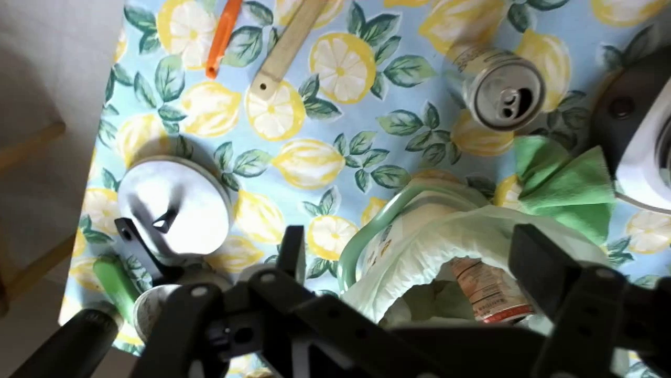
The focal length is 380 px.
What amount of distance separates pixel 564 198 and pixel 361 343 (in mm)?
442

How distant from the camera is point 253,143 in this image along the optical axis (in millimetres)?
488

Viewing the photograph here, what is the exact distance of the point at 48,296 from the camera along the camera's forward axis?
1.577 metres

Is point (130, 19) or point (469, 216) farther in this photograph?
point (130, 19)

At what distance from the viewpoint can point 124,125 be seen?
49.2 centimetres

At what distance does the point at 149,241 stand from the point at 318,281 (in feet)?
0.812

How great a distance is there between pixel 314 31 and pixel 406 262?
27.2cm

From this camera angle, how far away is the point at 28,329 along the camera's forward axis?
145.2 centimetres

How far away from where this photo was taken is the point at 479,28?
41.1 centimetres

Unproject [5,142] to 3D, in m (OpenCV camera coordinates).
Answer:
(-1.156, -0.172, 1.339)

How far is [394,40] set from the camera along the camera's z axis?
42.3 cm

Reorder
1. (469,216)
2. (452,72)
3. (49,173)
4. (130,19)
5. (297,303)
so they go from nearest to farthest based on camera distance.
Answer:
1. (297,303)
2. (469,216)
3. (452,72)
4. (130,19)
5. (49,173)

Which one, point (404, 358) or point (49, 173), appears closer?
point (404, 358)

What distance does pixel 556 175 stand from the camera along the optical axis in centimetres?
44.2

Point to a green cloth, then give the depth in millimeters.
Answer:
(569, 191), 436 millimeters

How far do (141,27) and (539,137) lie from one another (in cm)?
47.1

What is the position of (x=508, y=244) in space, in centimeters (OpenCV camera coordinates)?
(12.8, 4.0, 28.9)

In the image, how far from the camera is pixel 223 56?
43.8 cm
